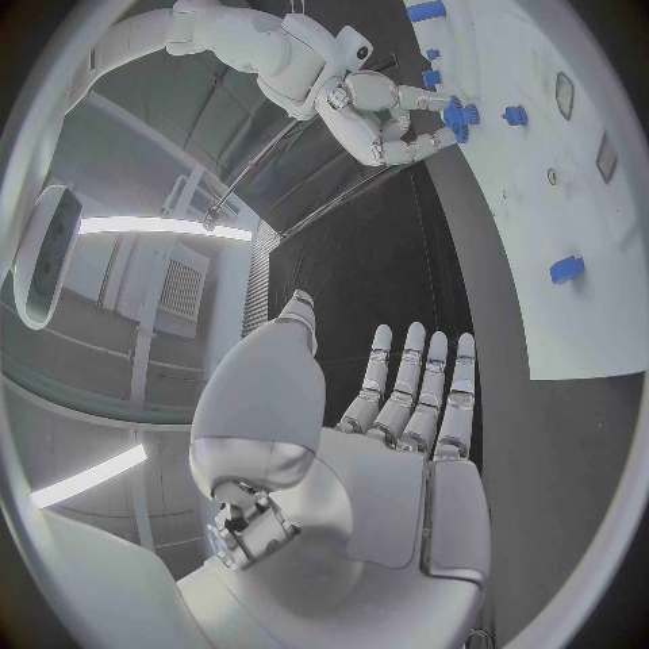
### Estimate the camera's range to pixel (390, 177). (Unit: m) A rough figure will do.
0.80 m.

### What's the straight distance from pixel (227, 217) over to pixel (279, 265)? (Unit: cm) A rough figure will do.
119 cm.

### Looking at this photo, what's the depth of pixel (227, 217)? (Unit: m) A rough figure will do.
1.97 m.

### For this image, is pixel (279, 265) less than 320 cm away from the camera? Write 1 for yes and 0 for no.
1

